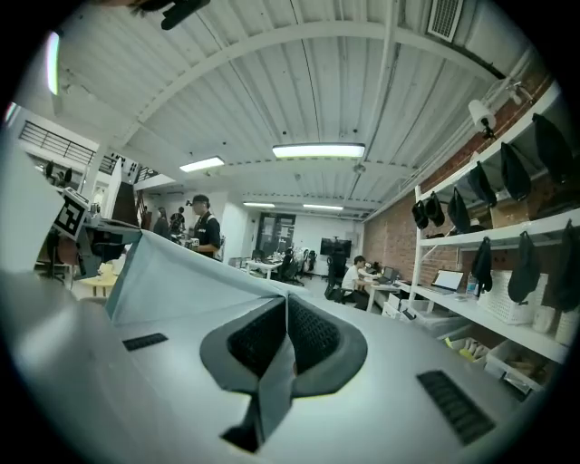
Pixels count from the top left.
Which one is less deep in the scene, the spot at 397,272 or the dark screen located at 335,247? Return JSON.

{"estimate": "spot at 397,272"}

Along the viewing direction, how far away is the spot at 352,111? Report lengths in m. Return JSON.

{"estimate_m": 1.23}

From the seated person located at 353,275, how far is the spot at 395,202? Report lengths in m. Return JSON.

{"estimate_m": 1.97}

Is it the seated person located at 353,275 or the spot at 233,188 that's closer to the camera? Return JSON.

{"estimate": "seated person located at 353,275"}

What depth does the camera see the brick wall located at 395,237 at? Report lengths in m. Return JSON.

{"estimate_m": 2.55}

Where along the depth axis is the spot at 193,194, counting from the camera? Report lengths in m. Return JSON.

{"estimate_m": 4.45}

